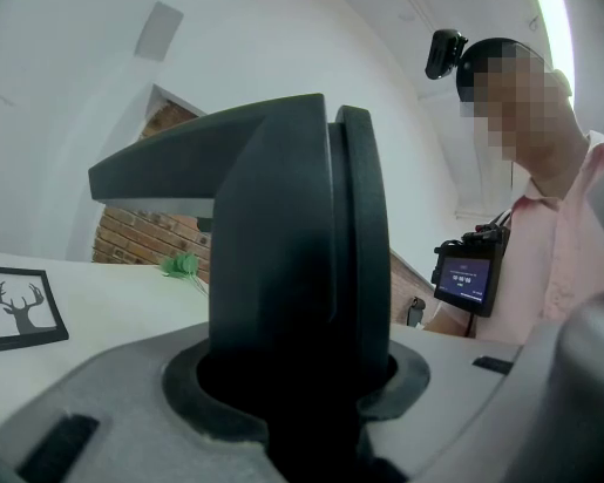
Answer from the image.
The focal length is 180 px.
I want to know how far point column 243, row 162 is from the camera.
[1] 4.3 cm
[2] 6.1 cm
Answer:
[2] 6.1 cm
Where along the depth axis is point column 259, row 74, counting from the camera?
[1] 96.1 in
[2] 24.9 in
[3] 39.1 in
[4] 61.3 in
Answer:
[2] 24.9 in
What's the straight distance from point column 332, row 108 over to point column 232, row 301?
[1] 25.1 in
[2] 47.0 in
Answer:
[2] 47.0 in
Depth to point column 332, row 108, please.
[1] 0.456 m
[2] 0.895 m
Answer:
[2] 0.895 m
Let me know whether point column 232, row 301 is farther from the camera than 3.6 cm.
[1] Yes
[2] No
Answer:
[1] Yes
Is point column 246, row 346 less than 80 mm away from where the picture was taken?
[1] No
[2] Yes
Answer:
[2] Yes
